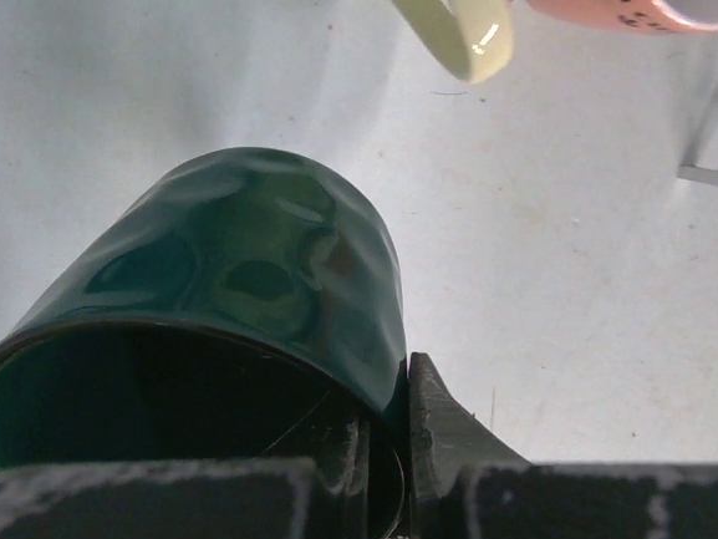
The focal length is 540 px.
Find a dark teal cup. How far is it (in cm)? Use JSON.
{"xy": [217, 323], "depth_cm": 8.7}
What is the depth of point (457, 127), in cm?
23.5
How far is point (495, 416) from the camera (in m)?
0.306
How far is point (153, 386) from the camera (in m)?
0.138
